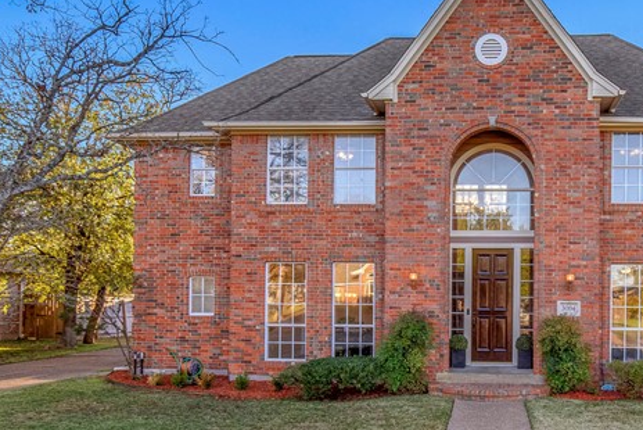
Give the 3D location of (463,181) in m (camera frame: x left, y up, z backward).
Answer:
(-3.16, 0.74, -11.58)

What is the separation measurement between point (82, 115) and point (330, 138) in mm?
5149

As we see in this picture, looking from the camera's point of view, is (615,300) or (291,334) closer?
(615,300)

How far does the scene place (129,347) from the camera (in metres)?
13.8

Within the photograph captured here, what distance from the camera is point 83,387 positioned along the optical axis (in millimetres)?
12662

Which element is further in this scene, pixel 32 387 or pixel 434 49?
pixel 32 387

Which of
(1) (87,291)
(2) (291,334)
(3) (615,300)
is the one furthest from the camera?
(1) (87,291)

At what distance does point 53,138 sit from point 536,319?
26.8 ft

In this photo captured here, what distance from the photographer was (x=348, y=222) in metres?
11.9

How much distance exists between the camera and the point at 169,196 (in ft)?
45.9

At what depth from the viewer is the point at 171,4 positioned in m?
8.62

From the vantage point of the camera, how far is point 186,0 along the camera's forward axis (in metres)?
8.61

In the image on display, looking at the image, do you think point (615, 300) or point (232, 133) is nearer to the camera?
point (615, 300)

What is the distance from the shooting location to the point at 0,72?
32.4ft

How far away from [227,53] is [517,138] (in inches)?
218

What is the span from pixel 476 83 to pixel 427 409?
20.7 ft

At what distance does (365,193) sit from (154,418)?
5.81m

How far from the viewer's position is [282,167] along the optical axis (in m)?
12.6

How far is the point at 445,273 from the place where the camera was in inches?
412

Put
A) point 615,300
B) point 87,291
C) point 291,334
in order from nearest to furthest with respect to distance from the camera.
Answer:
point 615,300
point 291,334
point 87,291

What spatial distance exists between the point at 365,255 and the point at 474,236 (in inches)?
93.3

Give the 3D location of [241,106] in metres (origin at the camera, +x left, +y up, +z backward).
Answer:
(1.66, 2.58, -14.91)

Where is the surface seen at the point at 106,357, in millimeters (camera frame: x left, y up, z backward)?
(6698, -4850, -19957)
